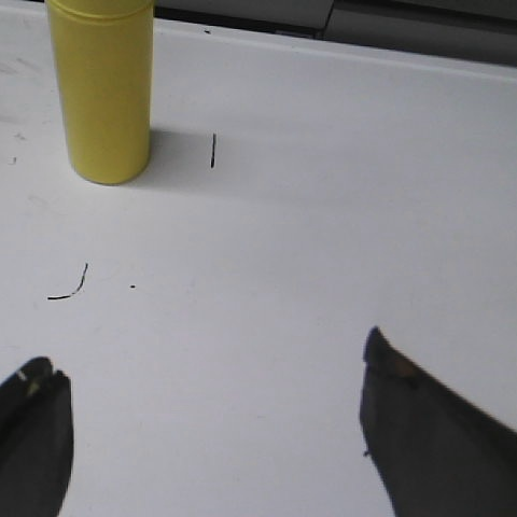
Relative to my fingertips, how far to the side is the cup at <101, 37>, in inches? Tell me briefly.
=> Something like 2.4 in left.
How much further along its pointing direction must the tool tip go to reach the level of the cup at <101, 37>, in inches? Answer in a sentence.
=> That'd be 8.8 in.
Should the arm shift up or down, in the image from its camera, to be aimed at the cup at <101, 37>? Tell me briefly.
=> Up from the camera's view.
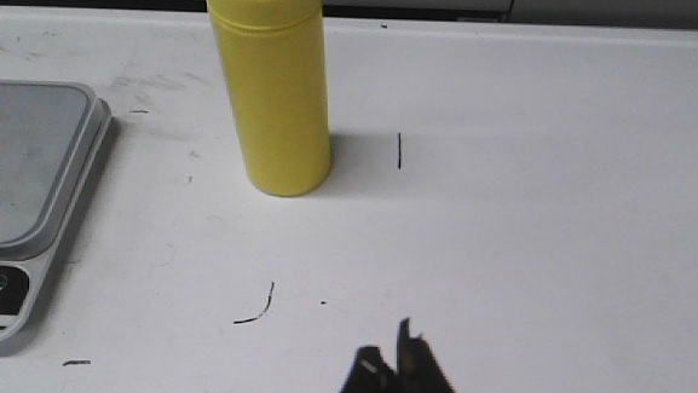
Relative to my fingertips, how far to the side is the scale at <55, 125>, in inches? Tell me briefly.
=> Something like 9.1 in left.
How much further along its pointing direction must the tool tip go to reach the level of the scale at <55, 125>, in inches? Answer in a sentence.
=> That'd be 12.2 in.
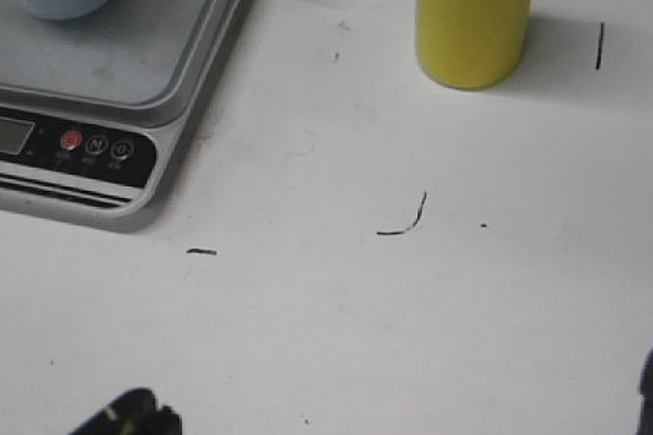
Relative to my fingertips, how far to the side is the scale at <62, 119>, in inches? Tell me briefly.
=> Something like 7.2 in left.
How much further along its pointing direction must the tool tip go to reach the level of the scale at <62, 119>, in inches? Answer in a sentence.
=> That'd be 11.2 in.
